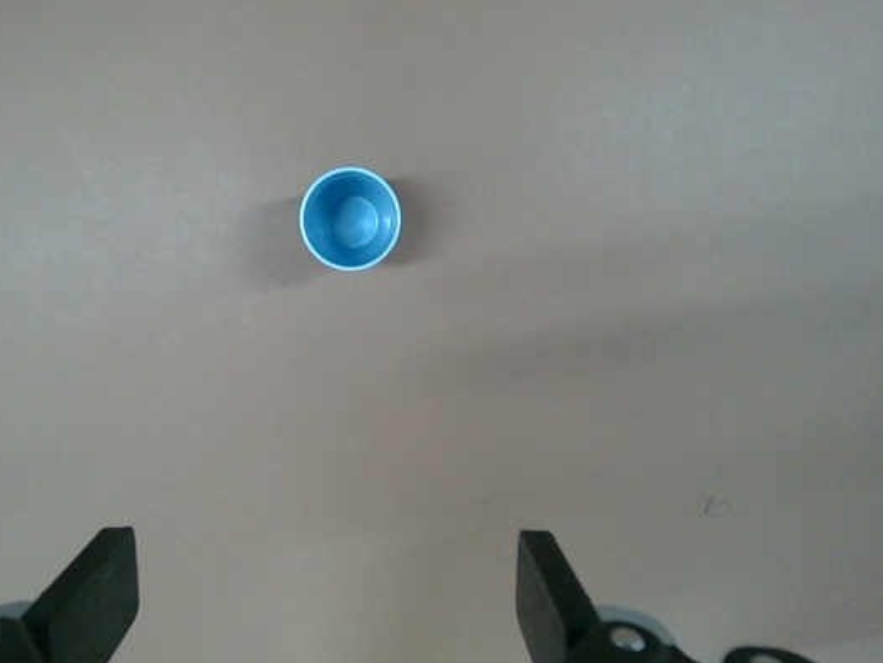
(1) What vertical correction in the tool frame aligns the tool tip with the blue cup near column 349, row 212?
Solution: up by 12.4 cm
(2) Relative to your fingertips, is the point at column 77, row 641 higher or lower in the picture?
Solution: lower
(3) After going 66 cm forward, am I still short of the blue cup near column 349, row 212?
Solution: no
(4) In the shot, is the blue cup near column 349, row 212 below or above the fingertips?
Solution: above
